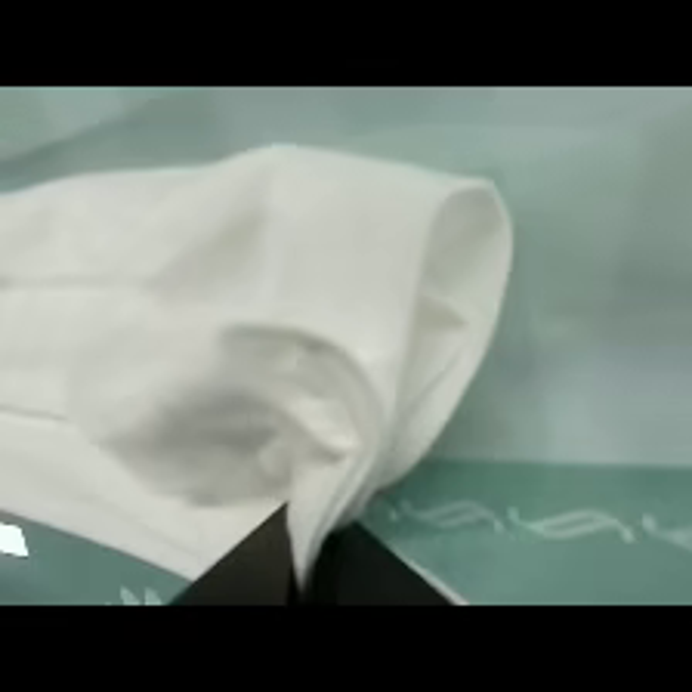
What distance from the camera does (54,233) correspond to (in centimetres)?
24.7

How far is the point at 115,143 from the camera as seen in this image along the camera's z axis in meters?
0.236

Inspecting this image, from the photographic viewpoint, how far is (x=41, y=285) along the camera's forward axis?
24.8cm

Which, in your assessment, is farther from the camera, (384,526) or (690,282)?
(384,526)

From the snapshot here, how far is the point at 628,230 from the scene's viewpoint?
15.9cm

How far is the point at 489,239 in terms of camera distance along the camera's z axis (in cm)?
18.0

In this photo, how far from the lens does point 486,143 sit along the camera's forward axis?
0.170m

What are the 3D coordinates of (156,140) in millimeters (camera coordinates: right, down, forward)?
(-46, -78, 227)

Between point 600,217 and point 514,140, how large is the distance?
0.027 metres

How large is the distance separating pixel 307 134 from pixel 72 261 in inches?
3.79

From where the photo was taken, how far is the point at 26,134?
0.255 meters

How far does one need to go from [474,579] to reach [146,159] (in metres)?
0.170

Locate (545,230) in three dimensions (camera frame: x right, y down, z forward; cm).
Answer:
(5.9, -3.7, 17.2)

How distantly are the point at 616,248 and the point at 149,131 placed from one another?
0.476 ft

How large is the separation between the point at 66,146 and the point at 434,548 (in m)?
0.185

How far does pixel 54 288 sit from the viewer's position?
0.245 m

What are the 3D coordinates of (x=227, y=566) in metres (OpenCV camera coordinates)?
(-0.015, 0.038, 0.148)

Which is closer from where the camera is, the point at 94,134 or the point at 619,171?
the point at 619,171

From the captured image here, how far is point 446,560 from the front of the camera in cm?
22.0

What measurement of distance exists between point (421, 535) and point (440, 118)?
0.406ft
